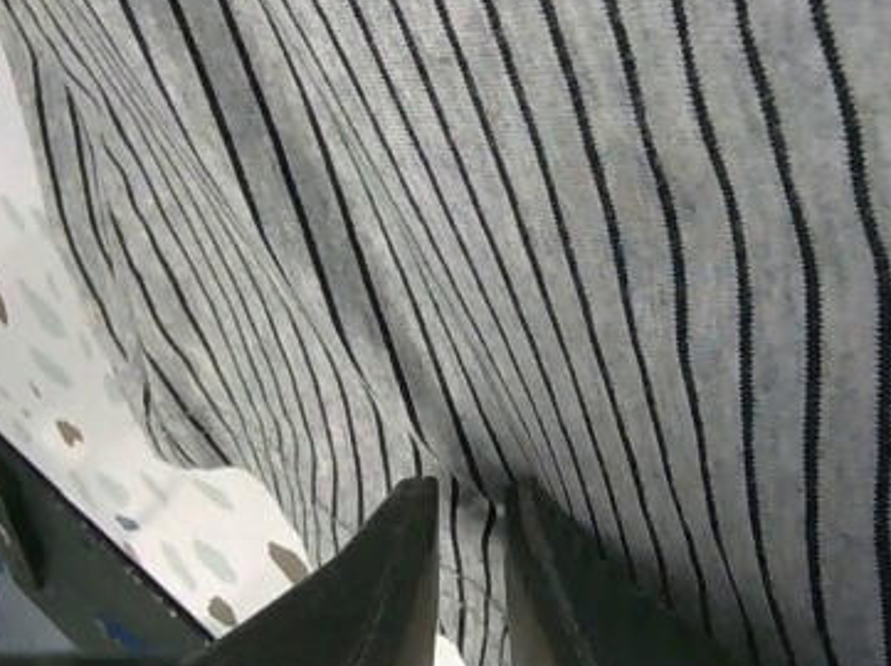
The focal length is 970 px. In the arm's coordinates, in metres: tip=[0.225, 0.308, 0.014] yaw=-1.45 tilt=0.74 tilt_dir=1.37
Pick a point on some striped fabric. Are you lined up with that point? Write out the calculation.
Striped fabric: at (670, 146)
Spot straight below the gripper: (488, 478)
Offset right in the image ≈ 0.029 m
Offset up in the image ≈ 0.067 m
Image right, in the arm's axes = (cos(yaw), sin(yaw)) = (cos(-1.45), sin(-1.45)) = (0.121, -0.993)
Image up, in the arm's axes = (-sin(yaw), cos(yaw)) = (0.993, 0.121)
Move = offset right × image right + offset up × image up = 0.029 × (0.121, -0.993) + 0.067 × (0.993, 0.121) = (0.070, -0.021) m
Target = tip + move = (0.225, 0.308) + (0.070, -0.021) = (0.295, 0.287) m
Length of the move = √(0.070² + (-0.021)²) = 0.073 m
Lined up (within 0.02 m)? 0.073 ≥ 0.02, so no
